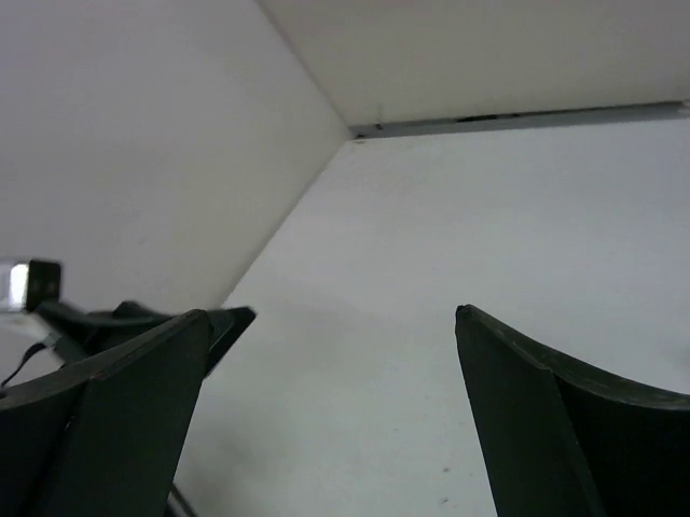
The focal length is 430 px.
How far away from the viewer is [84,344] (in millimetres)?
292

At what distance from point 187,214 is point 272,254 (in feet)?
0.57

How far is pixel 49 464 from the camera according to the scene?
70 millimetres

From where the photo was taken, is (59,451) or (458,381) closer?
(59,451)

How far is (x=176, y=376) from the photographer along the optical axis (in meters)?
0.12

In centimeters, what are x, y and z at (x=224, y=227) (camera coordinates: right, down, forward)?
(-22.8, -6.3, 79.4)

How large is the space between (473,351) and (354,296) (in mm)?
503

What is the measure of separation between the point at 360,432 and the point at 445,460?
0.354 feet

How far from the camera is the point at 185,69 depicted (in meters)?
0.70

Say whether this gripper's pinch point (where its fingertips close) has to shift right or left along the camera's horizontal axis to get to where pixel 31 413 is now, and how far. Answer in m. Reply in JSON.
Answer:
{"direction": "left", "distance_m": 0.045}

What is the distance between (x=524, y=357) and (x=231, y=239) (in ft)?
2.49

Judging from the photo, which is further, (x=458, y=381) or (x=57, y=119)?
(x=57, y=119)

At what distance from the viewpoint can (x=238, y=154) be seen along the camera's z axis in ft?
2.58

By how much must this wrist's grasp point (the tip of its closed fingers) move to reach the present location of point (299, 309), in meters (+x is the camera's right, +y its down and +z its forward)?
(-0.071, 0.057, 0.532)

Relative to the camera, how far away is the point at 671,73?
0.53 m

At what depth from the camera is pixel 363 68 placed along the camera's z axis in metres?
0.81

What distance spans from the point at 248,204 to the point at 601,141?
587 mm

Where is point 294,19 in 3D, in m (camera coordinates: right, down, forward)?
(-0.098, -0.456, 0.796)

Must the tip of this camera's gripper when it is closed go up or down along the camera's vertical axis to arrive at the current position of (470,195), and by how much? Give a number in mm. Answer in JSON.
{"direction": "up", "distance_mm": 117}

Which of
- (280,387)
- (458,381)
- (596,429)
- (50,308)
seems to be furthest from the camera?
(280,387)

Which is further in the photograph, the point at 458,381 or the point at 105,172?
the point at 105,172

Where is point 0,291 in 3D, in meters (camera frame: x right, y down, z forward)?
(-0.246, 0.021, 0.299)

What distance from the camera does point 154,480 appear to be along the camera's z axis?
4.20 inches

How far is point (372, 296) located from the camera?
610mm

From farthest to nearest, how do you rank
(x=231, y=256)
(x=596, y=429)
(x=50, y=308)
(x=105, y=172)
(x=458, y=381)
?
(x=231, y=256) → (x=105, y=172) → (x=458, y=381) → (x=50, y=308) → (x=596, y=429)

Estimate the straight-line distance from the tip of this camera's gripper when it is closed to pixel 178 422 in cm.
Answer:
5.8

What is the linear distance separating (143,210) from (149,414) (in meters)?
0.67
